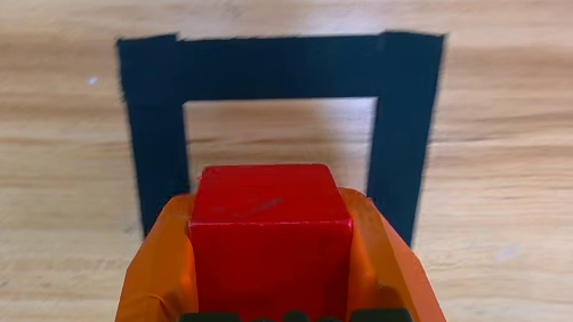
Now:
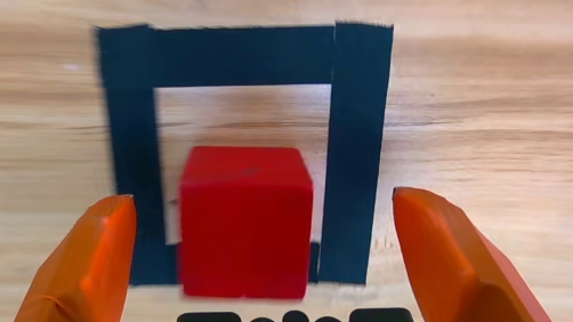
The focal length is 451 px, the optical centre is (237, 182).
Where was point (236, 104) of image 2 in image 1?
[271, 119]
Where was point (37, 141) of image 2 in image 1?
[57, 157]
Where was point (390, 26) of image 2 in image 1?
[442, 36]
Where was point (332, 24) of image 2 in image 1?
[378, 33]
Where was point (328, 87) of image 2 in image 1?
[372, 100]
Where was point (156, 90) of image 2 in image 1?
[186, 105]
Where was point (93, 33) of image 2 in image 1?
[114, 44]
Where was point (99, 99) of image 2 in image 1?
[122, 114]
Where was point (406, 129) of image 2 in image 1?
[455, 145]
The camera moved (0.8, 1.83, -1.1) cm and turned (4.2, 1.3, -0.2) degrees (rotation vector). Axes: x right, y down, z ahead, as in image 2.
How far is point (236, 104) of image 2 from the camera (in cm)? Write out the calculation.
In image 1: (271, 119)
Lens distortion: small
Corrected for the turn = (271, 119) rotated by (-4.2, -1.3, 0.2) degrees = (261, 153)
Parallax in y = 153 - 104 = 49 px
Pixels from centre = 153 - 182 = -29 px
Depth = (focal length * move down - pixels from centre * move ahead) / parallax = (451 * 1.83 - (-29) * (-1.1)) / 49 = (825.33 - 31.9) / 49 = 793.43 / 49 = 16.2 cm
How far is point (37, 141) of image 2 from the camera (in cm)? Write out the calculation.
In image 1: (57, 157)
Lens distortion: small
Corrected for the turn = (57, 157) rotated by (-4.2, -1.3, 0.2) degrees = (45, 189)
Parallax in y = 189 - 141 = 48 px
Pixels from centre = 189 - 182 = 7 px
Depth = (focal length * move down - pixels from centre * move ahead) / parallax = (451 * 1.83 - 7 * (-1.1)) / 48 = (825.33 - (-7.7)) / 48 = 833.03 / 48 = 17.4 cm
